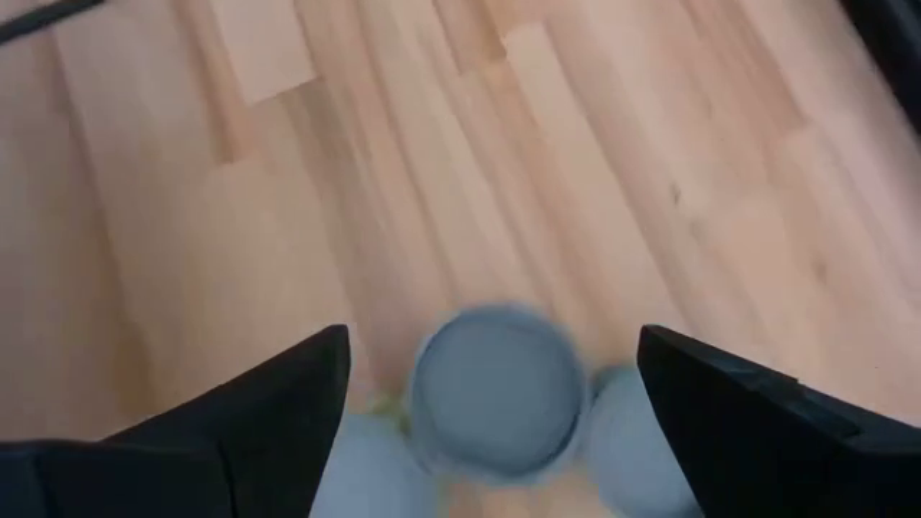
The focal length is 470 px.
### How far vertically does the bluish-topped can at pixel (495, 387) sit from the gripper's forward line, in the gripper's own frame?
Offset is 5.0 centimeters down.

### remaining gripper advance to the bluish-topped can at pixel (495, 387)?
Roughly 5.1 centimeters.

